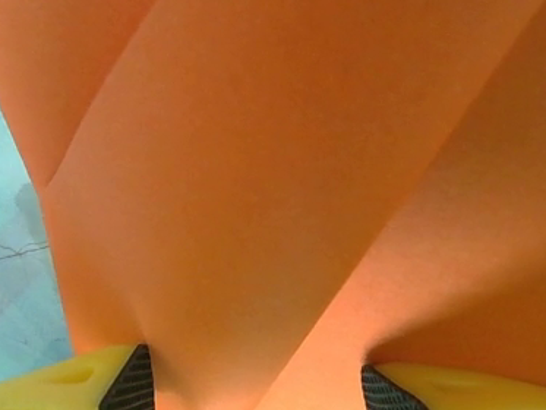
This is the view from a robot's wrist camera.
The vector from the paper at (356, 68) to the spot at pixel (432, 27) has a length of 8 mm.
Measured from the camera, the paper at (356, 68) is 53 mm away.
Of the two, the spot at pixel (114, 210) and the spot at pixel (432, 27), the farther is the spot at pixel (114, 210).
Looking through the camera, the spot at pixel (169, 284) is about 82 mm away.
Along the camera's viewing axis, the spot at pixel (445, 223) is 62 mm out.
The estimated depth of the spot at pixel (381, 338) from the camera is 79 mm.
